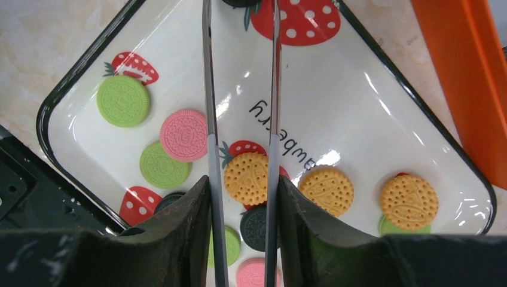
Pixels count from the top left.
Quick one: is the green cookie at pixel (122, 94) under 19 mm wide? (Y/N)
N

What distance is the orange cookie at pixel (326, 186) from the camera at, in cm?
22.8 cm from the camera.

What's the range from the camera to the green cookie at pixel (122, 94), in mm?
The green cookie at pixel (122, 94) sits about 217 mm away.

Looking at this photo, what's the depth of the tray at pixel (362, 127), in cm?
The depth is 22.7 cm.

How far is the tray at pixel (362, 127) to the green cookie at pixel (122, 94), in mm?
Around 209 mm, point to point.

